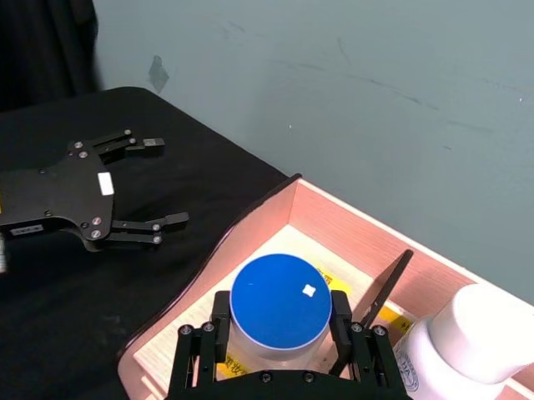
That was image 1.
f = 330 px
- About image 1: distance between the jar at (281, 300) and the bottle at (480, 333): 8.3 cm
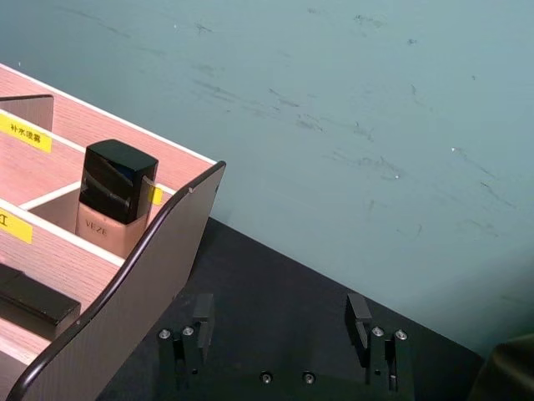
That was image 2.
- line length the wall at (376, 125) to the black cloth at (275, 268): 20.4 cm
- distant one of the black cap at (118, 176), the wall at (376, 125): the wall
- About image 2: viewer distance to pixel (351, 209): 40.7 cm
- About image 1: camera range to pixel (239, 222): 23.9 cm
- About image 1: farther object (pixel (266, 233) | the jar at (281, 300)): pixel (266, 233)
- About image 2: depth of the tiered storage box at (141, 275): 19.5 cm
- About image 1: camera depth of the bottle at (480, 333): 13.1 cm
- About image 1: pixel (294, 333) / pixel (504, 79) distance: 29.7 cm
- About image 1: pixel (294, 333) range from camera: 15.0 cm
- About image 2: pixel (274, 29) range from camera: 36.1 cm
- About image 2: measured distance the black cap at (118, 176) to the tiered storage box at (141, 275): 6.2 cm
